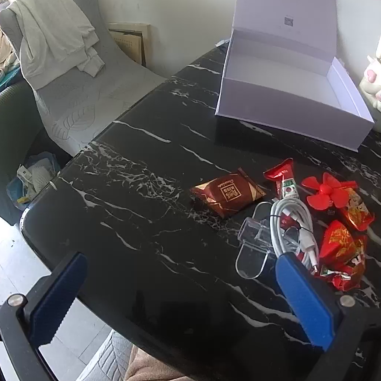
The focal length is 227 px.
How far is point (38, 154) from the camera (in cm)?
85.6
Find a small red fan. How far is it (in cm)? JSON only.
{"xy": [328, 191], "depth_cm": 19.3}
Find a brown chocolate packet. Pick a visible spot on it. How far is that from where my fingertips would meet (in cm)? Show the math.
Where the fingertips would meet: at (182, 242), depth ≈ 13.1 cm
Brown chocolate packet: at (227, 195), depth ≈ 21.4 cm
Forward = object depth - fingertip depth = 21.4 - 13.1 = 8.3 cm
Right of the fingertips ≈ 4.3 cm
Down from the fingertips ≈ -2.3 cm
Straight-line distance = sqrt(forward^2 + right^2 + down^2) = sqrt(8.3^2 + 4.3^2 + (-2.3)^2) = 9.6 cm
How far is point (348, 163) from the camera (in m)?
0.251
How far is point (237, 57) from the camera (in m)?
0.391
